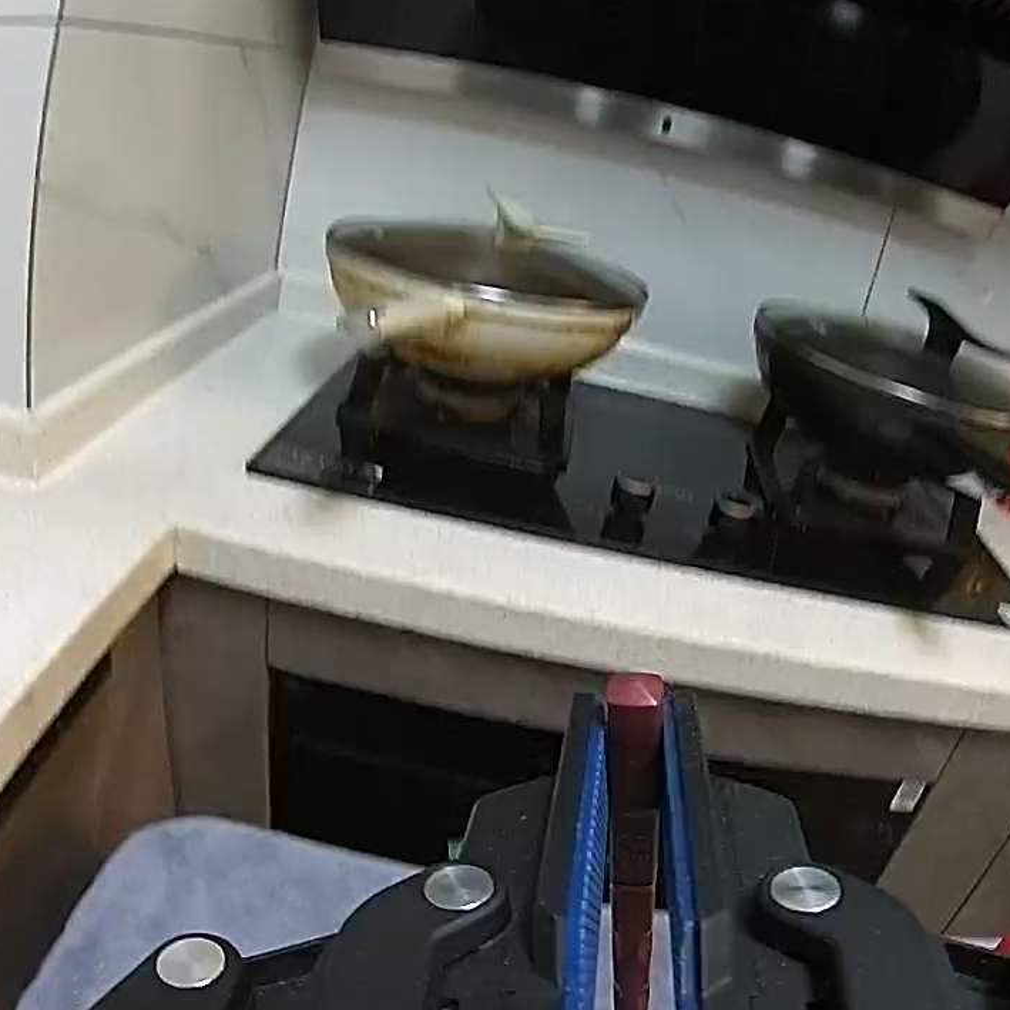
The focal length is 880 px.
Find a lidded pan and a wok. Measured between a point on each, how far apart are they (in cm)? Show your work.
Lidded pan: pixel (895, 385), depth ≈ 77.3 cm
Wok: pixel (482, 299), depth ≈ 70.9 cm
Difference across the image ≈ 37.0 cm
Depth difference = 77.3 − 70.9 = 6.4 cm
Straight-line distance = √(difference across the image² + depth difference²) = √(37.0² + 6.4²) = 37.5 cm
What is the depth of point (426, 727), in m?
0.692
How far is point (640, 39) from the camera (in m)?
0.901
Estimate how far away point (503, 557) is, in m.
0.685
